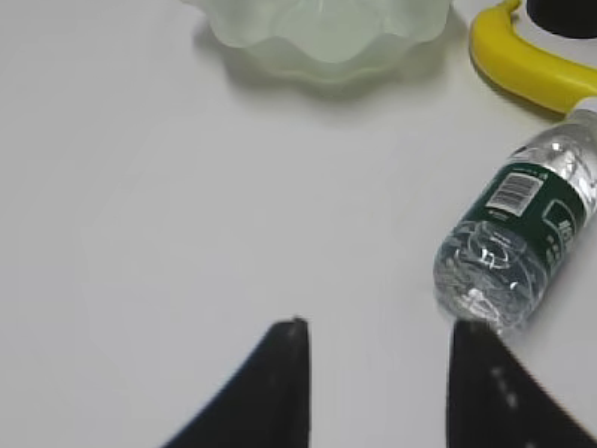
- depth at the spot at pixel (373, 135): 50.0 centimeters
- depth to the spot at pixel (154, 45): 57.5 centimeters
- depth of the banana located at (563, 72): 47.9 centimeters
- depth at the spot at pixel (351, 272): 42.7 centimeters
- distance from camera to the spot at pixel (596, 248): 43.0 centimeters
